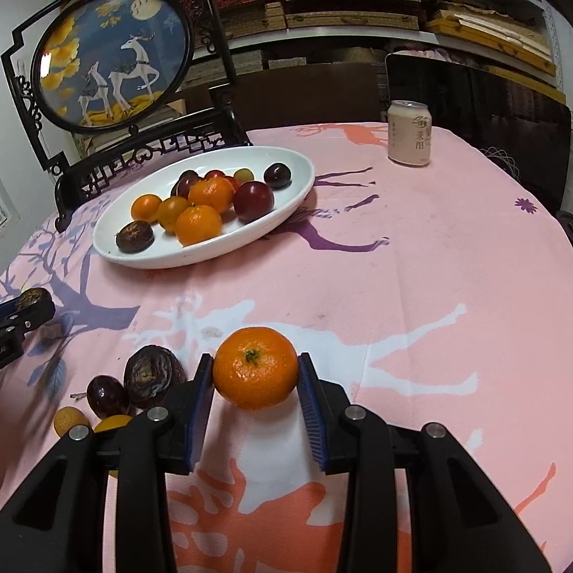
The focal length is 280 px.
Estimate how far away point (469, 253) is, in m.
0.179
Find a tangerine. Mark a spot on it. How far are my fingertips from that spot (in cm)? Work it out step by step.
Where the fingertips would meet: at (260, 367), depth ~ 12.9 cm
Tangerine: at (254, 368), depth ~ 10.4 cm
Forward = object depth - fingertip depth = 10.4 - 12.9 = -2.5 cm
Right of the fingertips ~ -0.2 cm
Down from the fingertips ~ -0.7 cm
Distance = sqrt(forward**2 + right**2 + down**2) = sqrt((-2.5)**2 + (-0.2)**2 + (-0.7)**2) = 2.6 cm
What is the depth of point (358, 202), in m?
0.257
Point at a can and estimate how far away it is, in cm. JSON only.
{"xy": [410, 133], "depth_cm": 27.8}
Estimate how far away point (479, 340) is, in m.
0.130
